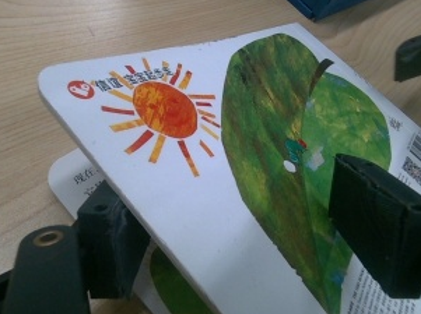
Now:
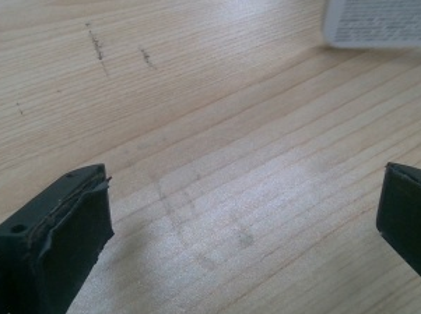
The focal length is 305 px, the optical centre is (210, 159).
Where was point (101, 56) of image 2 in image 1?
out of view
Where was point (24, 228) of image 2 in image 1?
on the gripper
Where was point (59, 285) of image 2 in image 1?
on the gripper
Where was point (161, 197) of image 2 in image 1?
out of view
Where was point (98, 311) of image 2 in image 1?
out of view
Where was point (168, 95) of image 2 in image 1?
out of view
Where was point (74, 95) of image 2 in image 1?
out of view
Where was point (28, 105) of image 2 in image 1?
out of view
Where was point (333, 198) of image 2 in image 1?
out of view
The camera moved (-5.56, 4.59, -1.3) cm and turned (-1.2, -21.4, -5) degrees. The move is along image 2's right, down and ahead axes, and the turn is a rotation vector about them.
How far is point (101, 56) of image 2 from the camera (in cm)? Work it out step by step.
In image 1: out of view, so can't triangulate
Depth by eye: about 15.4 cm
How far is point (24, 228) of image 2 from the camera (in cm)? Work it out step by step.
In image 1: it moves with the camera, so can't triangulate
Depth by eye: about 6.0 cm
